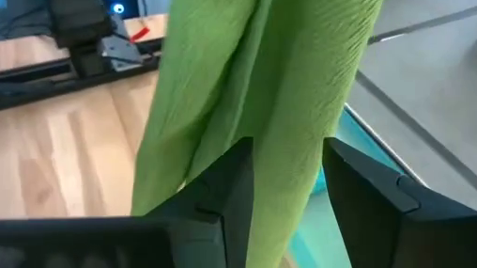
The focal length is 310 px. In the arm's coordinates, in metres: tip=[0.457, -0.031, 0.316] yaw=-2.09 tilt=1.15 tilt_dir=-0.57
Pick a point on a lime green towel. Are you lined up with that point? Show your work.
Lime green towel: at (297, 38)
Spot straight below the gripper: (287, 180)
Gap right in the picture ≈ -0.004 m
Gap up in the picture ≈ 0.025 m
Picture right, in the arm's axes = (cos(yaw), sin(yaw)) = (cos(-2.09), sin(-2.09)) = (-0.496, -0.868)
Picture up, in the arm's axes = (-sin(yaw), cos(yaw)) = (0.868, -0.496)
Move = gap right × picture right + gap up × picture up = -0.004 × (-0.496, -0.868) + 0.025 × (0.868, -0.496) = (0.024, -0.009) m
New position = tip + move = (0.457, -0.031) + (0.024, -0.009) = (0.481, -0.040) m
Distance to move = √(0.024² + (-0.009)²) = 0.026 m
Lined up (within 0.02 m)? 0.026 ≥ 0.02, so no
